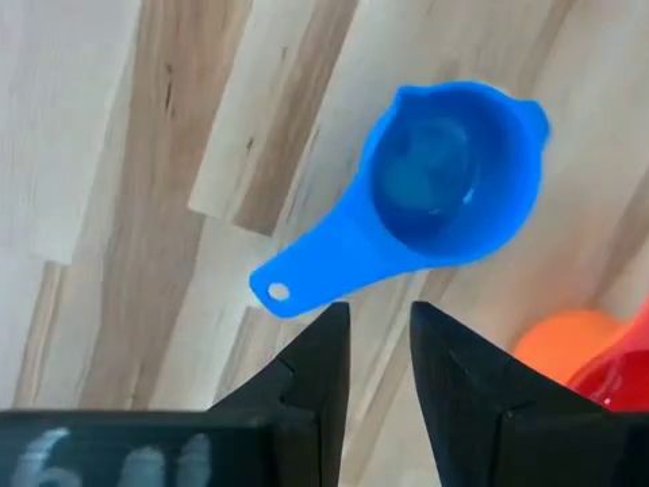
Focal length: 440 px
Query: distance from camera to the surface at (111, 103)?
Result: Around 204 mm
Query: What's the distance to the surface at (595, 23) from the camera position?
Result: Around 212 mm
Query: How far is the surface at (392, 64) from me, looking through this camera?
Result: Around 210 mm
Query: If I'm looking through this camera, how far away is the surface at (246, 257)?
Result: Around 229 mm
